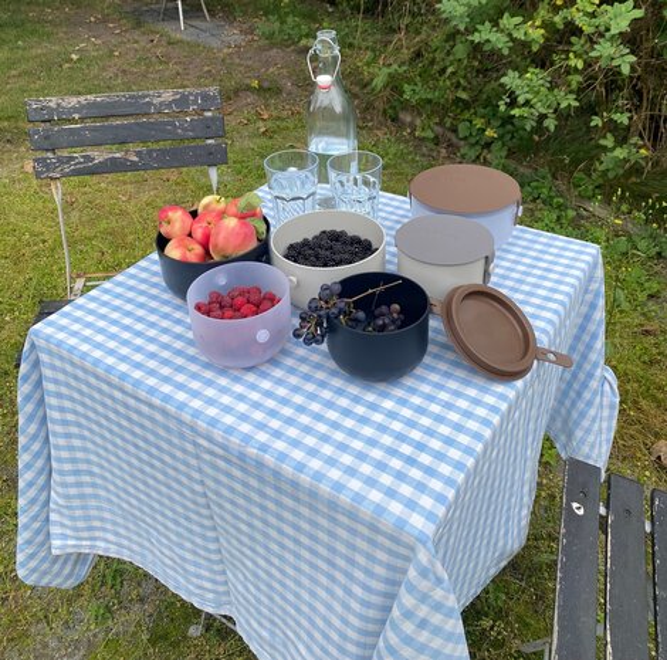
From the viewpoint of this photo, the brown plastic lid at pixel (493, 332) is 138 centimeters away.
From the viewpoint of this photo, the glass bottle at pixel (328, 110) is 177 centimeters away.
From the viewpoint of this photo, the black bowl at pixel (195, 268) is 144 centimeters away.
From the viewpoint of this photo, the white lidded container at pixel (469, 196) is 156 centimeters away.
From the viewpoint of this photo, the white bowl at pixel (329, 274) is 141 centimeters away.
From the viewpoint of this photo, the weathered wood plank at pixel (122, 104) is 206 centimeters away.
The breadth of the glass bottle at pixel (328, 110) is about 8 centimeters.
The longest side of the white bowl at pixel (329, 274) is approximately 17 centimeters.
